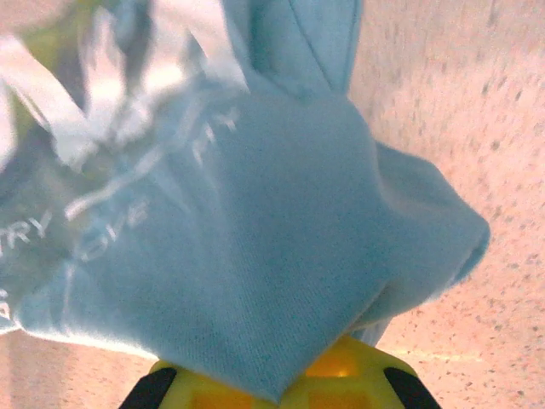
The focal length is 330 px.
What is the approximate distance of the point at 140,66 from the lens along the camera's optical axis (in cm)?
25.3

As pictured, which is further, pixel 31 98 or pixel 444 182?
pixel 31 98

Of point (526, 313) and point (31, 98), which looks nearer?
point (526, 313)

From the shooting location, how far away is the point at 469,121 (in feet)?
0.610

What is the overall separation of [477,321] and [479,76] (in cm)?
14.1

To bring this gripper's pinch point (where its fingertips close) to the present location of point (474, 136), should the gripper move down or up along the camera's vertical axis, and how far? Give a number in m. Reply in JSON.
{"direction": "up", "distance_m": 0.075}

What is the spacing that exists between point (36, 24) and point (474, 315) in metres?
0.412

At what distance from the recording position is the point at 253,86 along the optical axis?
0.213 m

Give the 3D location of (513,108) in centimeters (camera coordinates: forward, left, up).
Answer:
(17.8, -13.0, 5.4)

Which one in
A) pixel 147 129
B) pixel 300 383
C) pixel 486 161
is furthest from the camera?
pixel 147 129

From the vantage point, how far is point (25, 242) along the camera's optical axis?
0.867 ft

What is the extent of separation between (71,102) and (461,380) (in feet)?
1.136

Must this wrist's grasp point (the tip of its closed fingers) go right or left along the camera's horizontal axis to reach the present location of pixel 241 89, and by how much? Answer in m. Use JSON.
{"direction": "left", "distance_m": 0.022}

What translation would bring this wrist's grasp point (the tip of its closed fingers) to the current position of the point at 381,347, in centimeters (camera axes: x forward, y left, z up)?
(12.5, -6.9, -5.7)

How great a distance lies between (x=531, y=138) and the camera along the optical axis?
17.7 centimetres

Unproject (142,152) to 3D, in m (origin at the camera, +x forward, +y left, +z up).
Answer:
(0.245, 0.097, 0.041)

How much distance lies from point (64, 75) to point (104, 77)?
0.035m

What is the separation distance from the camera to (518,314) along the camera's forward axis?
188mm

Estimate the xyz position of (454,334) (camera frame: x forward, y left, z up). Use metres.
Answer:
(0.202, -0.110, -0.077)

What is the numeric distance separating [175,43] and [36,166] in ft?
0.527

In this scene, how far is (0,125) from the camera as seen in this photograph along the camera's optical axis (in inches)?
10.91

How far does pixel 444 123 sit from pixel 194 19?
178mm

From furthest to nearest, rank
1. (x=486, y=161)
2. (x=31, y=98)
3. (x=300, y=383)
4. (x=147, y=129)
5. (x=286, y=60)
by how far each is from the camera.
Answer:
(x=31, y=98)
(x=147, y=129)
(x=286, y=60)
(x=486, y=161)
(x=300, y=383)

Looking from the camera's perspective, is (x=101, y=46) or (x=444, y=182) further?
(x=101, y=46)

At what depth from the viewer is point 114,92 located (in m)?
0.262

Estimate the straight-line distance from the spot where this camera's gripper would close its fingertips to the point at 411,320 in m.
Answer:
0.149

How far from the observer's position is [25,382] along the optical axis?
0.362m
